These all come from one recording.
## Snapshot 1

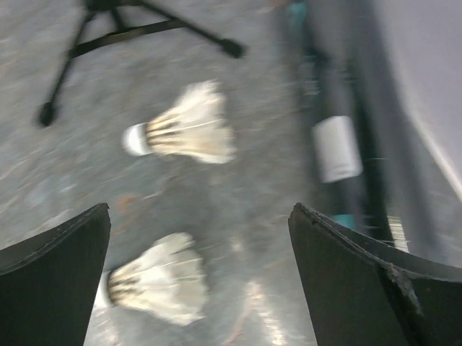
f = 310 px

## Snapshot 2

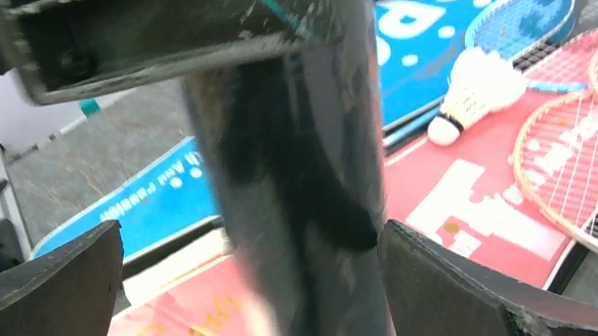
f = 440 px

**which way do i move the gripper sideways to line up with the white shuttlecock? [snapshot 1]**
Left.

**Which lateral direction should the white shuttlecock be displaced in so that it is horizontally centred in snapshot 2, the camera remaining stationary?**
Left.

